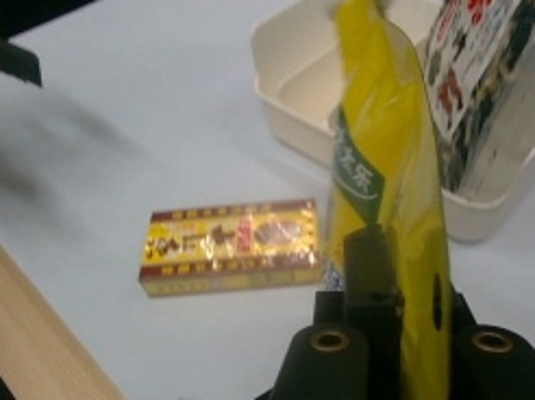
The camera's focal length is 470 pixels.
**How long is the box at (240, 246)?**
End to end, the box at (240, 246) spans about 5 inches.

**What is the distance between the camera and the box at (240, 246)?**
The box at (240, 246) is at a depth of 13 inches.

